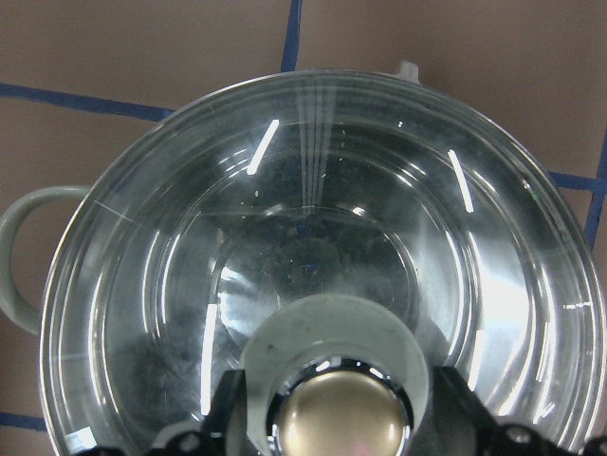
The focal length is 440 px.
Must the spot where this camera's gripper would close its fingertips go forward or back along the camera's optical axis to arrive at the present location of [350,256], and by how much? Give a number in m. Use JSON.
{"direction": "forward", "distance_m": 0.073}

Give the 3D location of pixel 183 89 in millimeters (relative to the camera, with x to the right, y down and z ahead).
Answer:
(-88, -94, 306)

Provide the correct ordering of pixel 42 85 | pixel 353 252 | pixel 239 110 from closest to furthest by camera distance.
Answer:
pixel 239 110, pixel 353 252, pixel 42 85

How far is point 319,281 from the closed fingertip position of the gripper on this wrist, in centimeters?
7.9

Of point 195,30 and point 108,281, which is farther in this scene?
point 195,30

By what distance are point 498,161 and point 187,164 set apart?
0.13 m

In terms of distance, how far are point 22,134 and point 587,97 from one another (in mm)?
404

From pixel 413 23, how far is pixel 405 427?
0.893ft

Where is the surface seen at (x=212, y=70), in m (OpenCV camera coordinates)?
(-0.067, -0.107, 0.306)

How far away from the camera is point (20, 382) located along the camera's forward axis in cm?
32.0

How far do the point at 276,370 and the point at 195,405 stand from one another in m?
0.10

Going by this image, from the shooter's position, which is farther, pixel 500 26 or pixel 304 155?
pixel 500 26

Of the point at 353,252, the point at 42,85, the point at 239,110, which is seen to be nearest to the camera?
the point at 239,110

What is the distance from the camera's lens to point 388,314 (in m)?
0.16

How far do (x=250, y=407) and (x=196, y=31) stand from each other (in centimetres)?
25.8

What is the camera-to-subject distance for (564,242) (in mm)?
186

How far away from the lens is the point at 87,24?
0.986 feet

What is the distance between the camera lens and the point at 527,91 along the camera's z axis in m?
0.31

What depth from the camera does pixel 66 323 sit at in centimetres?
18.3

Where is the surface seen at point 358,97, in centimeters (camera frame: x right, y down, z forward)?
(2.0, -5.4, 18.4)

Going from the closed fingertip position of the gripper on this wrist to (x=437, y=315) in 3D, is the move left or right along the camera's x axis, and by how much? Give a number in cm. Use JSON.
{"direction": "right", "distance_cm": 5.7}

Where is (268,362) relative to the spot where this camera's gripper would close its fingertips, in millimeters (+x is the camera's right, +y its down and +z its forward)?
(-24, -15, -16)

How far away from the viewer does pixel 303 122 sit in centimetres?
19.2

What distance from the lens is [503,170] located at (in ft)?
0.61

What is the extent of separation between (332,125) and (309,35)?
0.14m

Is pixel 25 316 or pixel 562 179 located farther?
pixel 562 179

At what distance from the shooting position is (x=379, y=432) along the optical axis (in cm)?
12.9
